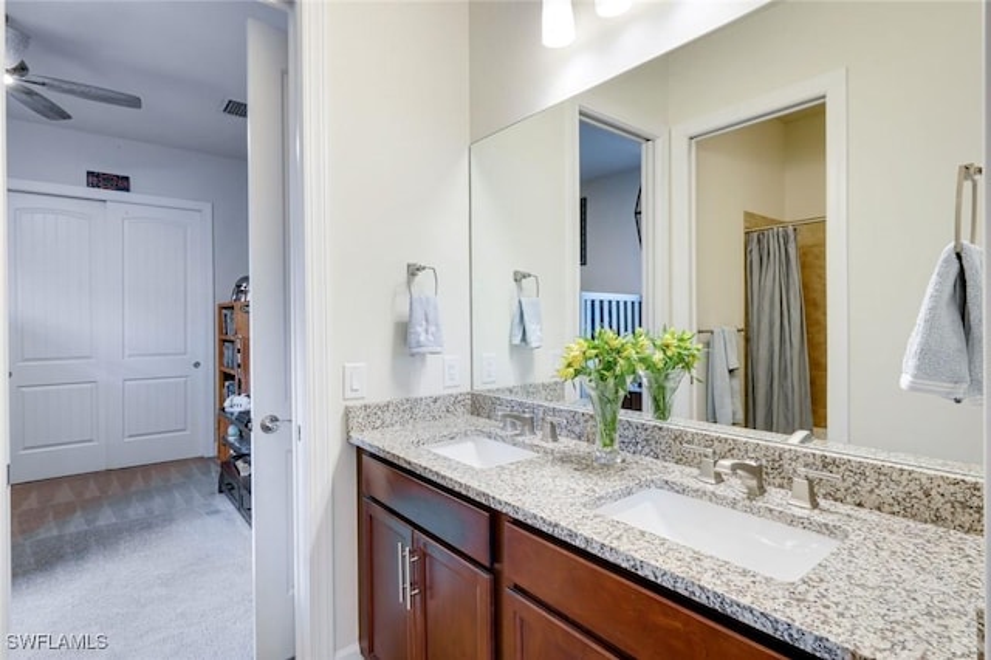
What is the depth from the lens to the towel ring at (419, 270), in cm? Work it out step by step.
Edges: (406, 278), (438, 279)
Physical span across the line of sight ≈ 12.0 cm
Span in pixels = sqrt((438 - 406)^2 + (279 - 278)^2) = 32 px
Focal length ≈ 510 px
Depth = focal length * physical span / span in pixels = 510 * 12.0 / 32 = 191.2 cm
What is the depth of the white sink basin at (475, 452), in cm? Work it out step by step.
Edges: (426, 447), (536, 455)
Physical span across the line of sight ≈ 38.2 cm
Span in pixels = sqrt((536 - 426)^2 + (455 - 447)^2) = 110 px
Depth = focal length * physical span / span in pixels = 510 * 38.2 / 110 = 177.1 cm
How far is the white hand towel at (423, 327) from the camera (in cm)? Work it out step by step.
Edges: (425, 294), (424, 354)
Physical span across the line of sight ≈ 21.9 cm
Span in pixels = sqrt((425 - 424)^2 + (354 - 294)^2) = 60 px
Depth = focal length * physical span / span in pixels = 510 * 21.9 / 60 = 186.2 cm
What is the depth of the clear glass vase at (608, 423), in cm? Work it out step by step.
Edges: (605, 381), (613, 465)
Physical span across the line of sight ≈ 23.3 cm
Span in pixels = sqrt((613 - 605)^2 + (465 - 381)^2) = 84 px
Depth = focal length * physical span / span in pixels = 510 * 23.3 / 84 = 141.5 cm
